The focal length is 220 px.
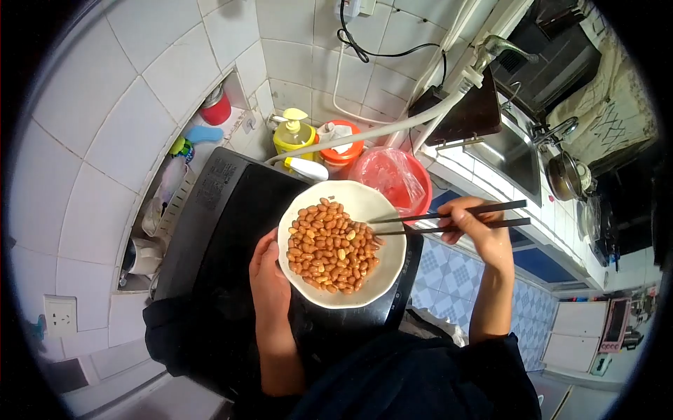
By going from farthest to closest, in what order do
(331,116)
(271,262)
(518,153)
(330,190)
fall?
1. (518,153)
2. (331,116)
3. (330,190)
4. (271,262)

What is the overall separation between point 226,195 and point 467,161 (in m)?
0.715

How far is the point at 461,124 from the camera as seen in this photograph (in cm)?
48.4

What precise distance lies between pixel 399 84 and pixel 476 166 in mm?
410

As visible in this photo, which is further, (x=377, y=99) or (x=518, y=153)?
(x=518, y=153)

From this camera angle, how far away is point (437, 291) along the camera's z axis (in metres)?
1.251

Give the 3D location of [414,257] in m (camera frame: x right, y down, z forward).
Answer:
(0.159, 0.087, 0.438)

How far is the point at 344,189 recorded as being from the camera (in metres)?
0.340

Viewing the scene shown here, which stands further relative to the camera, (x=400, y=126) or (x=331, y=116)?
(x=331, y=116)

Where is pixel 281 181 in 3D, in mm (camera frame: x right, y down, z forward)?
(-204, -121, 730)

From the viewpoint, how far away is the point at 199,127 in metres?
0.478

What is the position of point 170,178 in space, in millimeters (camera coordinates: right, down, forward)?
(-402, -89, 390)

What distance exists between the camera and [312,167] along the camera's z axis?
17.98 inches

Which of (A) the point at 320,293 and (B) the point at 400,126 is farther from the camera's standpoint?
(B) the point at 400,126

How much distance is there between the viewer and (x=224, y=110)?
0.498m

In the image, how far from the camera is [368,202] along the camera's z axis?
1.156ft

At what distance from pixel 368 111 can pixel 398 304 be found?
0.500m

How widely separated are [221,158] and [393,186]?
0.479 meters

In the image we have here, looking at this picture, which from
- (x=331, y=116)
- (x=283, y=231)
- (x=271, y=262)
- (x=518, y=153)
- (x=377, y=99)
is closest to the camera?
(x=271, y=262)

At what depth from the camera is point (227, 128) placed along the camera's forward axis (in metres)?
0.518

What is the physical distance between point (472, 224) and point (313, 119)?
24.39 inches

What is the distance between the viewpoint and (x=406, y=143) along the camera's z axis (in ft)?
1.976

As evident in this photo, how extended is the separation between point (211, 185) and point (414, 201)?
0.493 meters
